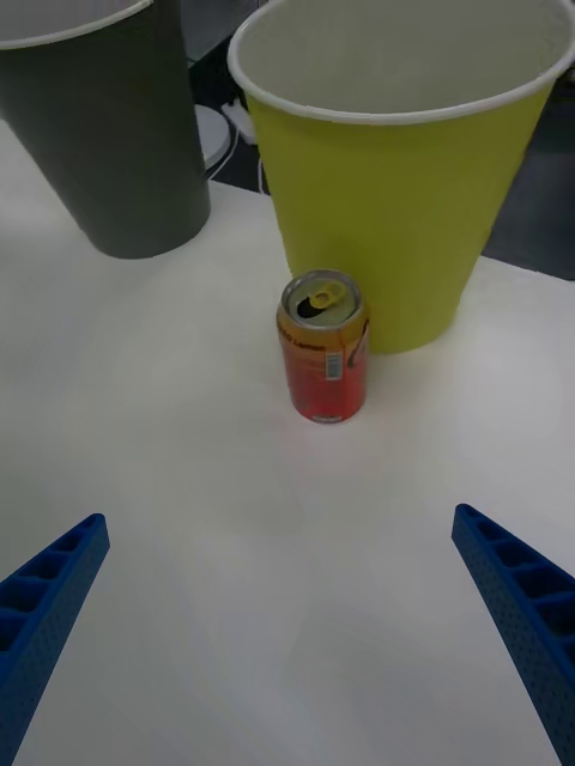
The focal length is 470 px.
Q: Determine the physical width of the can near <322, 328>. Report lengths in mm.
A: Approx. 58 mm.
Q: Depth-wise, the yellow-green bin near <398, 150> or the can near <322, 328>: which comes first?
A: The yellow-green bin.
